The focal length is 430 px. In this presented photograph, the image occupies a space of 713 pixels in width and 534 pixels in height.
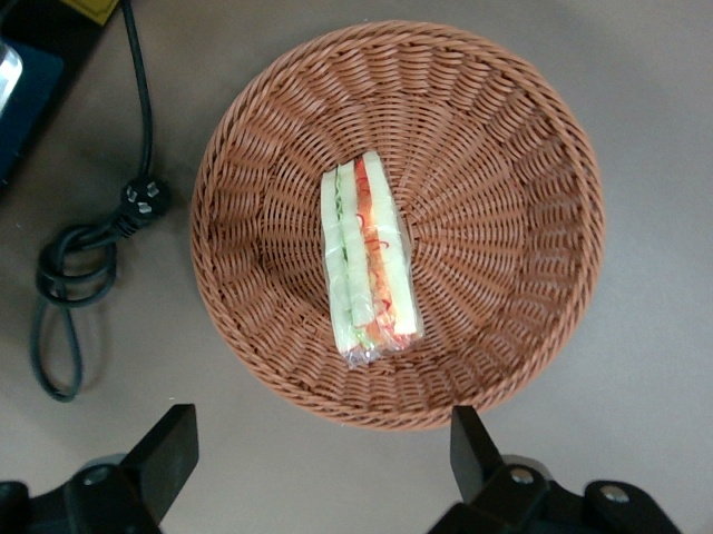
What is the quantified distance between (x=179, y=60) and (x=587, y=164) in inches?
12.48

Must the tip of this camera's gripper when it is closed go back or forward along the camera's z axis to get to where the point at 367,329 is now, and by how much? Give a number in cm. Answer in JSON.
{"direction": "forward", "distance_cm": 8.3}

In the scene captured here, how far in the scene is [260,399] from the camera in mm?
396

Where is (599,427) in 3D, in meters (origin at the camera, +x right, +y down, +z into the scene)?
(0.219, 0.141, 0.390)

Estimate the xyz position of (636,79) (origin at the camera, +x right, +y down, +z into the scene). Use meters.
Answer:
(0.216, -0.151, 0.335)

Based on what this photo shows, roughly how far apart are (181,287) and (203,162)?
0.417 feet

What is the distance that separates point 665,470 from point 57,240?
0.572 metres

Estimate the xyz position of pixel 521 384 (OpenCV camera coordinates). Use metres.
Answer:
(0.121, 0.083, 0.320)

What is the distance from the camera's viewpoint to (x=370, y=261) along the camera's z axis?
268 mm

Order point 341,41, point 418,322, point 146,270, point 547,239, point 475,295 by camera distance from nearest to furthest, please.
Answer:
point 418,322 < point 341,41 < point 547,239 < point 475,295 < point 146,270

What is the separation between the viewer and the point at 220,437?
405 millimetres

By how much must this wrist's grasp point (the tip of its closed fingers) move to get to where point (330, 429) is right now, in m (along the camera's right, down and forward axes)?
(-0.015, 0.093, 0.236)

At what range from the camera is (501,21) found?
0.331m

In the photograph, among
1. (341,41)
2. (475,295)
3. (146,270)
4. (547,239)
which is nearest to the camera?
(341,41)

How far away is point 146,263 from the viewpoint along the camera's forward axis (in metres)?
0.375

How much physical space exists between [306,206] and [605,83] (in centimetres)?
25.3

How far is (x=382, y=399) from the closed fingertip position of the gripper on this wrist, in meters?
0.190

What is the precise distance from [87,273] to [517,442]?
16.25 inches

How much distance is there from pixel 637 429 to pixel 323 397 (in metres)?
0.289

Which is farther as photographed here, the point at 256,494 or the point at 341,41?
the point at 256,494

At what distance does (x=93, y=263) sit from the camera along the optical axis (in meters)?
0.371

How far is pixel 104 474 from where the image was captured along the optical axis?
0.344 feet

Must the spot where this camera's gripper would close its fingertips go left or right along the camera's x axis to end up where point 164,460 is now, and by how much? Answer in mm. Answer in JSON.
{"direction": "left", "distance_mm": 43}

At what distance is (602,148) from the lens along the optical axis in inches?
13.59

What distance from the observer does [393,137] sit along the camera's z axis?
13.00 inches

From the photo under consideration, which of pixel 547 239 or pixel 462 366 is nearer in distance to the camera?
pixel 547 239

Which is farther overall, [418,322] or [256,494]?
[256,494]
